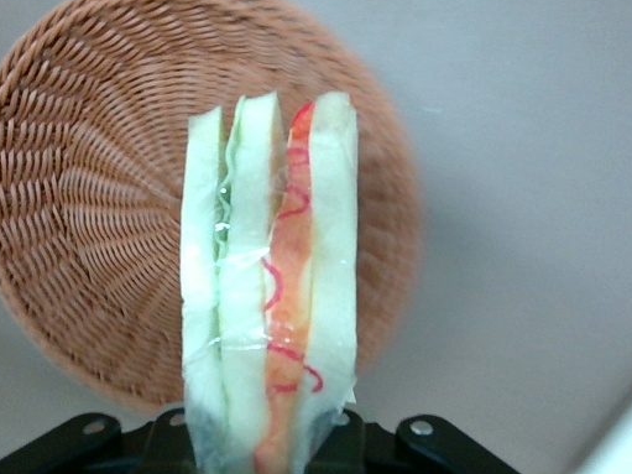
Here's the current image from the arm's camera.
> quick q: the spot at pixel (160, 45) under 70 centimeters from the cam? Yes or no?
Yes
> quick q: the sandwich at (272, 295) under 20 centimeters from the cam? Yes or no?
Yes
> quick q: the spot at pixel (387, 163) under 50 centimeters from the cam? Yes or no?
Yes
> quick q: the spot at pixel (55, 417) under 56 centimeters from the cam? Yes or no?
Yes
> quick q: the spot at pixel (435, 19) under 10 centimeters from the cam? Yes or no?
No
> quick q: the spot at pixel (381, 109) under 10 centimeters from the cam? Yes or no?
No
